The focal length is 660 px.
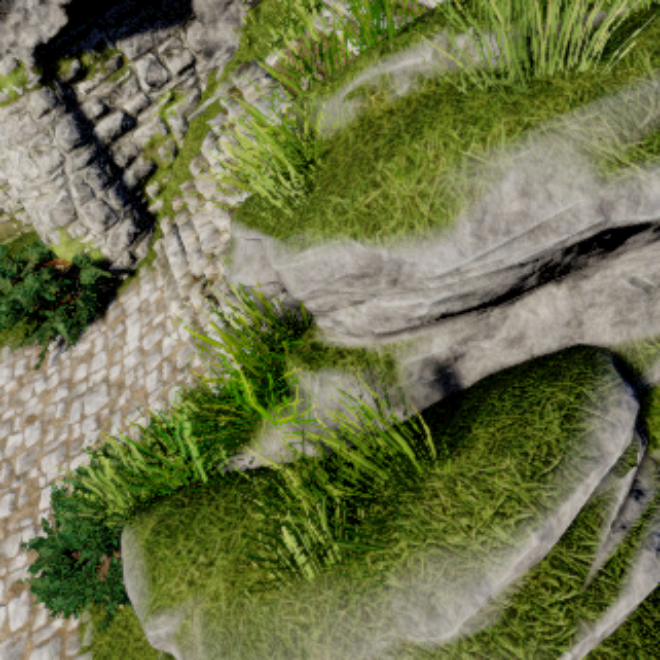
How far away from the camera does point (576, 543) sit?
343cm

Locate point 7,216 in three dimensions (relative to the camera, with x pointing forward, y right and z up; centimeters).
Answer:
(1483, -693, 238)

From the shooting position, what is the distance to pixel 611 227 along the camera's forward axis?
3.47m

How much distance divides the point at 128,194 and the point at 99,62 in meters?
1.95

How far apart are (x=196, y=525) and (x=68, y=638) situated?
12.3 feet

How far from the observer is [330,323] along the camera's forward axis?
4.50m

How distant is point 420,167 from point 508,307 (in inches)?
44.0

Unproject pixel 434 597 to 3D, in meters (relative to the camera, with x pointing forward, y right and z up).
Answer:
(3.31, 0.55, -1.40)

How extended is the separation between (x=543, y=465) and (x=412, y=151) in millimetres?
1861

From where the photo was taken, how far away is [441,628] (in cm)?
327

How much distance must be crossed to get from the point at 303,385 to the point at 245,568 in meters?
1.23

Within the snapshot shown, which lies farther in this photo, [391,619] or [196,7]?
[196,7]

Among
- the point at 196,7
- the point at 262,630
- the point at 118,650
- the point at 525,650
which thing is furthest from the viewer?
the point at 196,7

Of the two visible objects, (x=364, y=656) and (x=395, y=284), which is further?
(x=395, y=284)

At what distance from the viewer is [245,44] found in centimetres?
1101

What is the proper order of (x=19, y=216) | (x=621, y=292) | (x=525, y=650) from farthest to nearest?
(x=19, y=216) > (x=621, y=292) > (x=525, y=650)

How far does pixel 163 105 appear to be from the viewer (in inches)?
438

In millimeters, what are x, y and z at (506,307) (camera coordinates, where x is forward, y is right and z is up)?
(4190, 1148, 133)

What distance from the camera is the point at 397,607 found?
10.9ft

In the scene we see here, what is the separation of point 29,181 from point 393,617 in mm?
9624

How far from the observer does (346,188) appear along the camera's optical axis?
393cm

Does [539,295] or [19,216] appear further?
[19,216]

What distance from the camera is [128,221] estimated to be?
11054 millimetres
